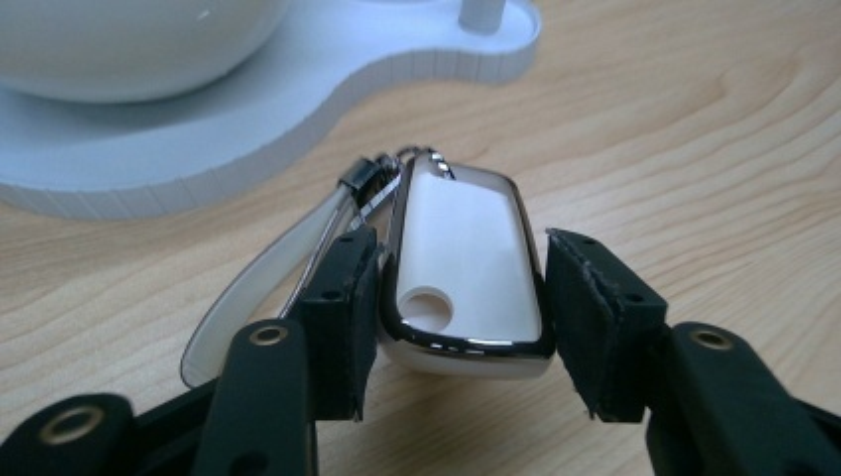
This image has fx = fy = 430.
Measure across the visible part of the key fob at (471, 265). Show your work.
Actual size ≈ 3.5 cm
Edges: (388, 259), (538, 271)
Apparent size = √((538 - 388)² + (271 - 259)²) = 150 px
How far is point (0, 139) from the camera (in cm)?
15.0
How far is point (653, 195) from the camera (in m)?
0.169
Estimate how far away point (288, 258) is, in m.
0.145
